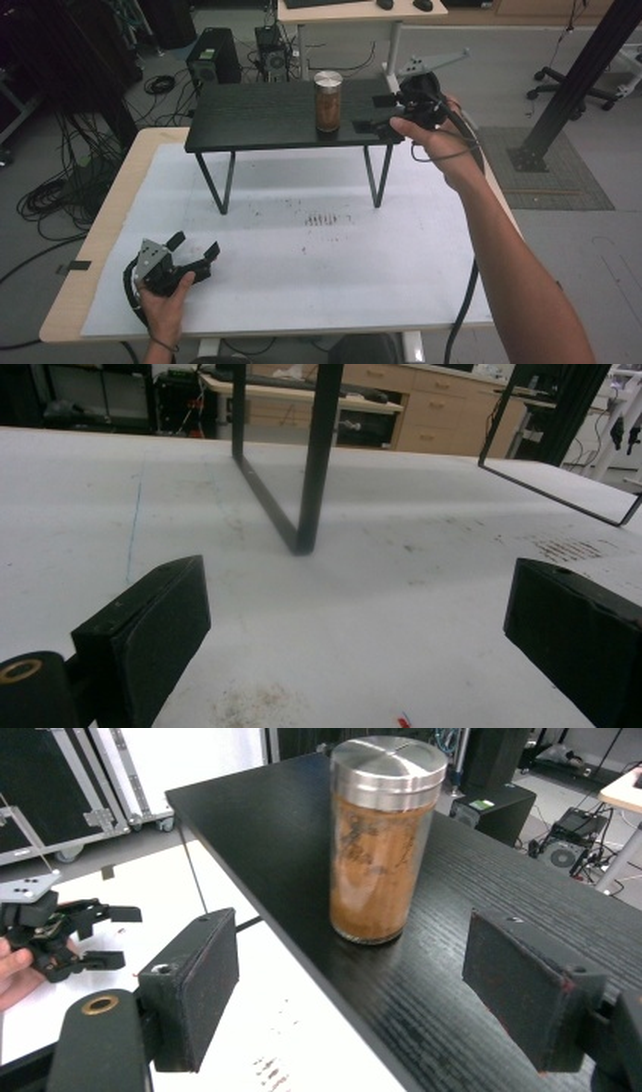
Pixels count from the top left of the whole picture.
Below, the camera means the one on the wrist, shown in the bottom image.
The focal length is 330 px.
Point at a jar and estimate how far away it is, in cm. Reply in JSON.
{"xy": [385, 837], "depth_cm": 14.2}
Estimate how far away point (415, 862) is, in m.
0.158
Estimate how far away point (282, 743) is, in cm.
195.5
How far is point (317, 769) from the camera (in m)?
0.387
